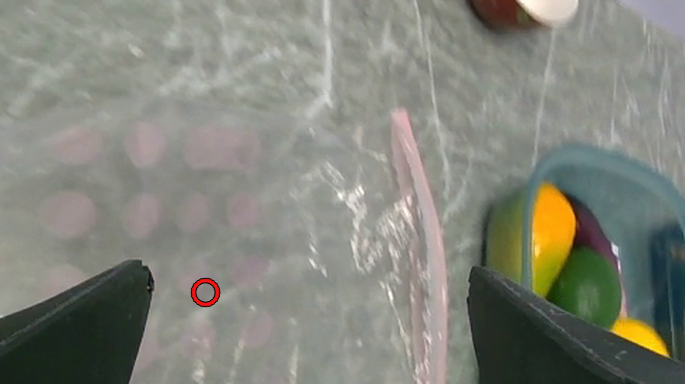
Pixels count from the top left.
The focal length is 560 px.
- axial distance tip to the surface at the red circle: 0.105 metres
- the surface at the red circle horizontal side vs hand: left
